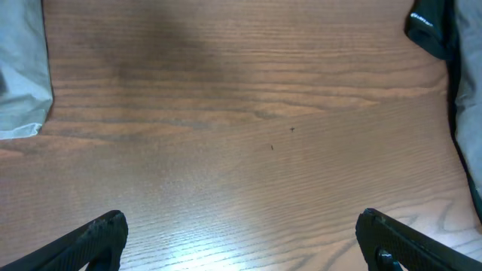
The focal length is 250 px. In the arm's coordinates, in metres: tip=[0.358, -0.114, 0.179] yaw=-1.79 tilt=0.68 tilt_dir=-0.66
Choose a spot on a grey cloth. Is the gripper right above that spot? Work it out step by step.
Grey cloth: pixel (25, 89)
Going straight down, the gripper lands at: (186, 188)
Offset right in the image ≈ -0.153 m
Offset up in the image ≈ 0.093 m
Image right, in the arm's axes = (cos(yaw), sin(yaw)) = (cos(-1.79), sin(-1.79)) = (-0.217, -0.976)
Image up, in the arm's axes = (-sin(yaw), cos(yaw)) = (0.976, -0.217)
Move = offset right × image right + offset up × image up = -0.153 × (-0.217, -0.976) + 0.093 × (0.976, -0.217) = (0.124, 0.129) m
Goal = tip + move = (0.358, -0.114) + (0.124, 0.129) = (0.482, 0.015) m
Distance to move = √(0.124² + 0.129²) = 0.179 m
Lined up (within 0.02 m)? 0.179 ≥ 0.02, so no
